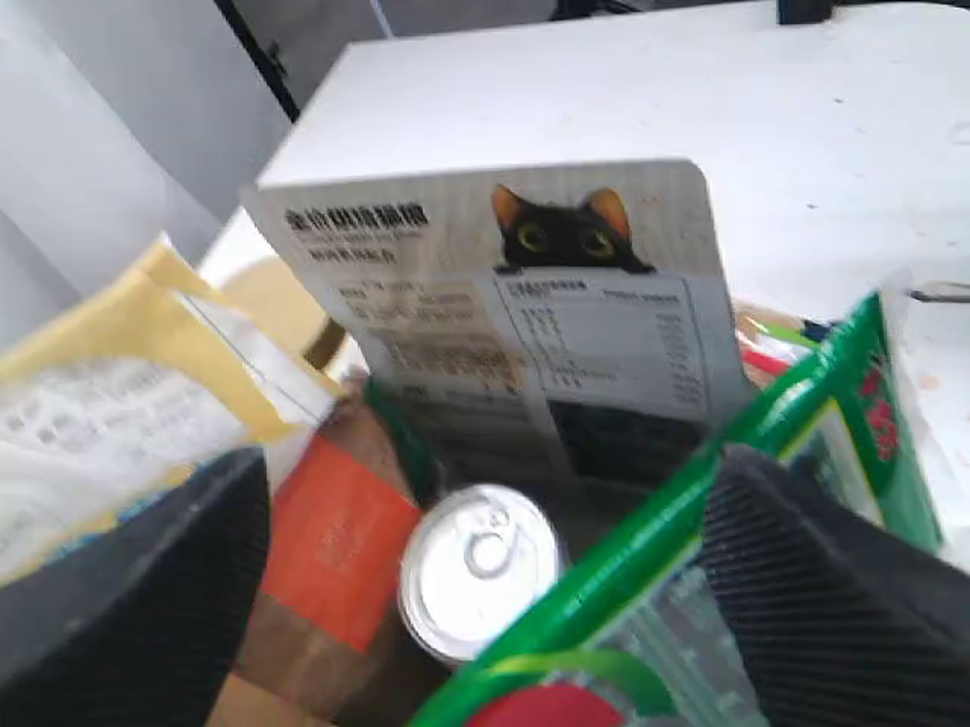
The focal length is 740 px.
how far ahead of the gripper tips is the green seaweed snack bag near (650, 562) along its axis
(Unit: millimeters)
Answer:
119 millimetres.
